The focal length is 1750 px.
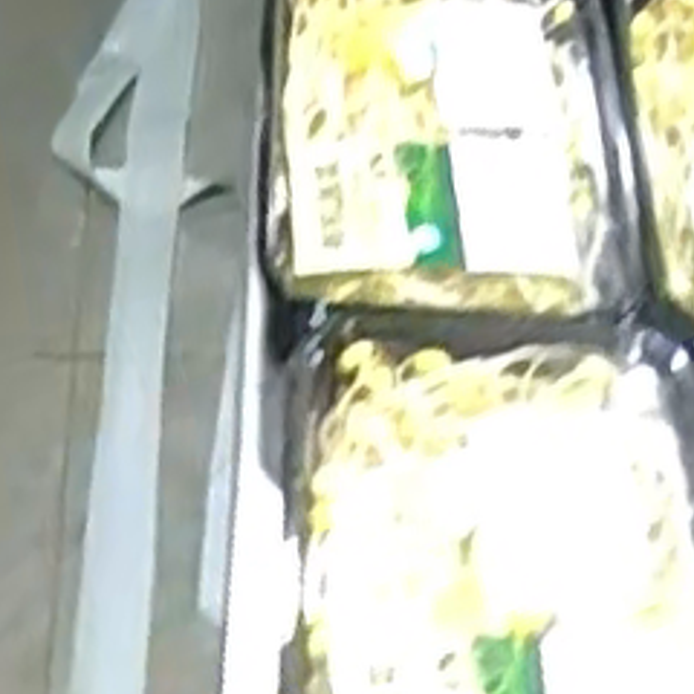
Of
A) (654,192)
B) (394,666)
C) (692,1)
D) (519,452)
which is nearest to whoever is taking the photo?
(394,666)

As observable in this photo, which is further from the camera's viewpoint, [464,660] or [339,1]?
[339,1]

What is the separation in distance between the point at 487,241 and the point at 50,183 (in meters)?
1.150

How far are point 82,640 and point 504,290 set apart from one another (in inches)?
35.17

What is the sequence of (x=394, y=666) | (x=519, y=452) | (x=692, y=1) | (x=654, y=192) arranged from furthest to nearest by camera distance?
(x=692, y=1), (x=654, y=192), (x=519, y=452), (x=394, y=666)

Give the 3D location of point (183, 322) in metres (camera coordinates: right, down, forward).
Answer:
(-0.147, -0.022, 1.561)

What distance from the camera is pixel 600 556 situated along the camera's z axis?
0.488 meters

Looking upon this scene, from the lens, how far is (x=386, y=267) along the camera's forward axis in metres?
0.553

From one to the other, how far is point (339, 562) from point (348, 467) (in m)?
0.032

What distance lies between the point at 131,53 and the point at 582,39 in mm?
1188

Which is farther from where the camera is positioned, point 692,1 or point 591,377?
point 692,1

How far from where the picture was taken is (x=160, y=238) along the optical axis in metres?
1.631

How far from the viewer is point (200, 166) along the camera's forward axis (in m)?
1.680

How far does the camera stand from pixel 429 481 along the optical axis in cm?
50.1

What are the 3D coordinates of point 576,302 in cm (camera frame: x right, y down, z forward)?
(7.1, -1.4, 55.1)

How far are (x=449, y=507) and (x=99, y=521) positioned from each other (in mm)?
945

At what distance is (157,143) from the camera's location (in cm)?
170.9

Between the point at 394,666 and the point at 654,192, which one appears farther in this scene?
the point at 654,192

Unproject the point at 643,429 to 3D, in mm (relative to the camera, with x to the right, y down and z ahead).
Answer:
(87, 24, 525)

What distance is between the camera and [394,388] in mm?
523

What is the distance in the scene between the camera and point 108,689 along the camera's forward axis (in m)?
1.355

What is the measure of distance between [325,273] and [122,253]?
1.087 m

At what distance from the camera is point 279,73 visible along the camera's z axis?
60.4 centimetres
